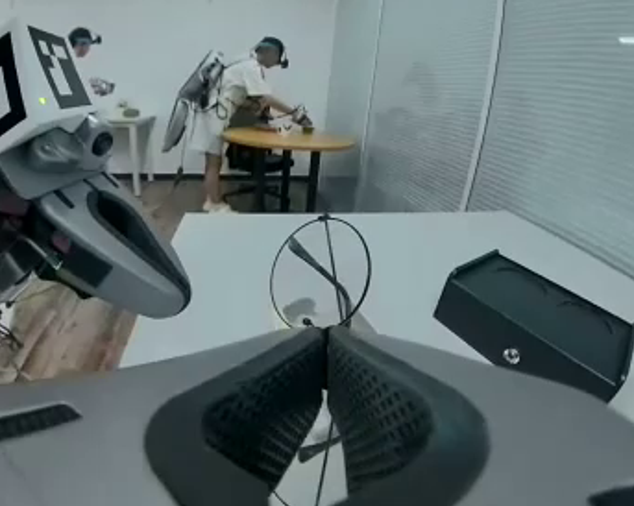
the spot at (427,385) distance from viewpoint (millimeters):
74
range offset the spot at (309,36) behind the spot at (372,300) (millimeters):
1874
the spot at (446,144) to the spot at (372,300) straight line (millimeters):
1034
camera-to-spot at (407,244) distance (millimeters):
602
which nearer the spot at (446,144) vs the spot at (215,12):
spot at (446,144)
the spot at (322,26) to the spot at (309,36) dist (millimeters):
174
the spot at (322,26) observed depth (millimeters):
2274
